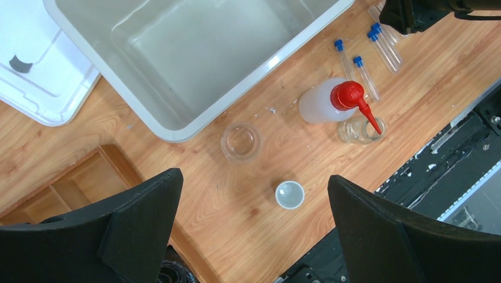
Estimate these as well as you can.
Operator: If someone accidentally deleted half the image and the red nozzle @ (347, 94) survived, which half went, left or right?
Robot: Left
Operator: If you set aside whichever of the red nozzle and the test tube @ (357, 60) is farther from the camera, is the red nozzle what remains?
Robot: Yes
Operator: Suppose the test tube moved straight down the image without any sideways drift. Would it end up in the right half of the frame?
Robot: Yes
